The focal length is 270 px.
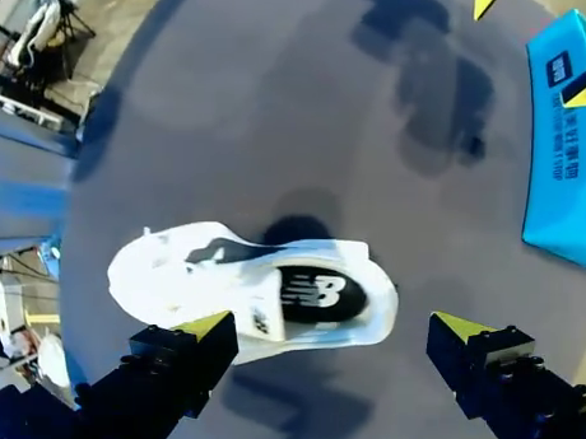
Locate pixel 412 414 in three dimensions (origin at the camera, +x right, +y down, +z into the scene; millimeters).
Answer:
(147, 264, 262)

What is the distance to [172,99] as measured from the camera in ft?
0.957

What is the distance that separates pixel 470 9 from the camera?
0.878 feet

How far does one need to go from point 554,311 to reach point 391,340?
29.2cm

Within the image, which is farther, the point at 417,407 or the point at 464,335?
the point at 417,407

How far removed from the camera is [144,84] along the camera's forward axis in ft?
0.971

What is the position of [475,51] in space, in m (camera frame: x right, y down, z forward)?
(0.256, -0.252, 0.266)

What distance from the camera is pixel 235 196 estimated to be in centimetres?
28.3

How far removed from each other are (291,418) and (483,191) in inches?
14.74

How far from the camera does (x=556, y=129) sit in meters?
0.206

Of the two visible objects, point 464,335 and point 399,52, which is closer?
point 464,335

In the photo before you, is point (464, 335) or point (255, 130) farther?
point (255, 130)

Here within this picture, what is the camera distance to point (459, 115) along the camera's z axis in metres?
0.267

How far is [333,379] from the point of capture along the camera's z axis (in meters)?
0.271

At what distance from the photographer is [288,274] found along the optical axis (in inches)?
9.40

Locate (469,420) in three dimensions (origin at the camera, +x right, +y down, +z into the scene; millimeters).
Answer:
(253, 314, 255)

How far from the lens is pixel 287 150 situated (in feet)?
0.920

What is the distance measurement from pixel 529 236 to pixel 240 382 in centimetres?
40.8

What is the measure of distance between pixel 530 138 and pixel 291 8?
39.0 centimetres

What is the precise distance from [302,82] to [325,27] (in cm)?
9.5

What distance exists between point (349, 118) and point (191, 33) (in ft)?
0.859
